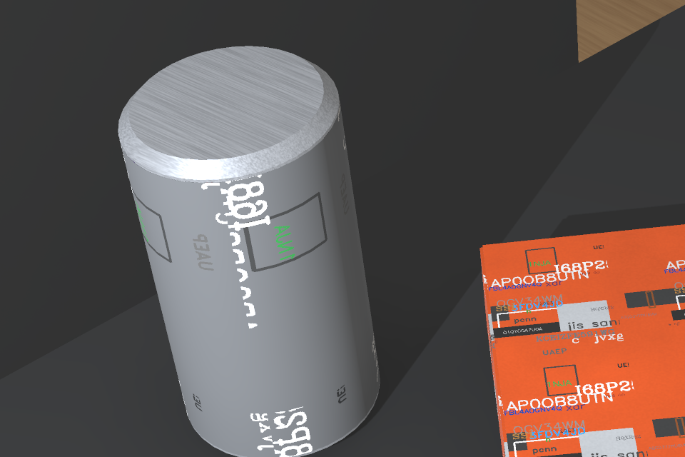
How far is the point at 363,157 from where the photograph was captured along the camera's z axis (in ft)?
3.768

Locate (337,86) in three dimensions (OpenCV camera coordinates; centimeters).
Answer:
(-0.3, -9.1, 110.4)

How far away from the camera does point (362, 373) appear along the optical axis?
55.6 cm

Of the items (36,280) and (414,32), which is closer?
(36,280)

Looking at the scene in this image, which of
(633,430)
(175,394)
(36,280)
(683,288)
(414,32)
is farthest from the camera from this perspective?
(414,32)

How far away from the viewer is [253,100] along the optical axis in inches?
19.95

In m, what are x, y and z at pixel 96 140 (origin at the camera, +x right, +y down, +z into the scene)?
(-0.143, -0.051, 1.008)

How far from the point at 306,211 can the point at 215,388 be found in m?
0.074

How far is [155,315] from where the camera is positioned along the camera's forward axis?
62.5 cm

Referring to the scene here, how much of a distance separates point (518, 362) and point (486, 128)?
17.6 cm

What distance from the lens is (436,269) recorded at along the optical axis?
0.626 meters

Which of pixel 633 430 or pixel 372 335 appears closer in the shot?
pixel 633 430

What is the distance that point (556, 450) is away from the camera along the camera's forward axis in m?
0.503

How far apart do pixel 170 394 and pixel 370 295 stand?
8.1cm

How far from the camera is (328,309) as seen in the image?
1.731 ft

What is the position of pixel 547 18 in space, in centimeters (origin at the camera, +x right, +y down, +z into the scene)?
(14.2, -14.5, 119.5)

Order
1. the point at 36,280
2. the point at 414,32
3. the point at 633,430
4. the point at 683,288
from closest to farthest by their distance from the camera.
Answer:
1. the point at 633,430
2. the point at 683,288
3. the point at 36,280
4. the point at 414,32

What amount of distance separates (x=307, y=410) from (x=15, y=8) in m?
0.458

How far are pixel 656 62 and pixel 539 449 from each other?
25.7 centimetres

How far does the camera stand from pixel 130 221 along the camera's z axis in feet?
3.452

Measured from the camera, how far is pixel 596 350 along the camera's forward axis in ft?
1.749

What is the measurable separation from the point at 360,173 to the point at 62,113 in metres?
0.243

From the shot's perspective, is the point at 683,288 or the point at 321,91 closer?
the point at 321,91
